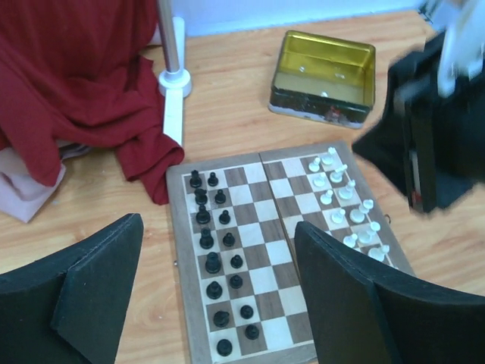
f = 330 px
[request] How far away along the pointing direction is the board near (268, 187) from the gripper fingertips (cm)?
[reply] 21.9 centimeters
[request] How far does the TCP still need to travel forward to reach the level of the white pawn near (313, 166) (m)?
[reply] 0.256 meters
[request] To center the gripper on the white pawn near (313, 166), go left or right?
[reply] right
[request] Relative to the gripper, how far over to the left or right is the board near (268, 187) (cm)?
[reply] 6.7 centimeters to the right
